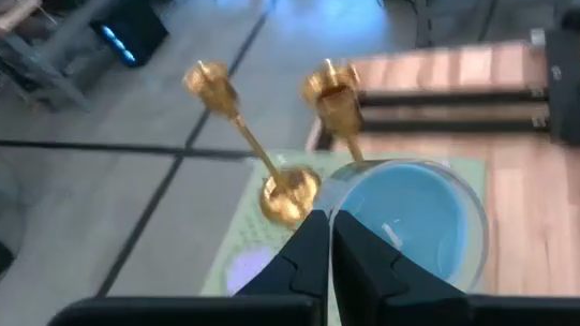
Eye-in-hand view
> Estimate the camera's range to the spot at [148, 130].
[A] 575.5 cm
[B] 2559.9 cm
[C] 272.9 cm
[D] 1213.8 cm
C
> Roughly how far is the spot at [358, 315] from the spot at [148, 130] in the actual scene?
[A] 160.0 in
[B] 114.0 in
B
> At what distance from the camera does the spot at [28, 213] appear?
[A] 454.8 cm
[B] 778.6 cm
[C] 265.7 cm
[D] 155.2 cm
C
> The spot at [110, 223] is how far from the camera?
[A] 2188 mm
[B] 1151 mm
A
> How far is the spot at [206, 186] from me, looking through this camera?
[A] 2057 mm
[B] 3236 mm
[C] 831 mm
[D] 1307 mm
A
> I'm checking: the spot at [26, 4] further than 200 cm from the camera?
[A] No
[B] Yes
B
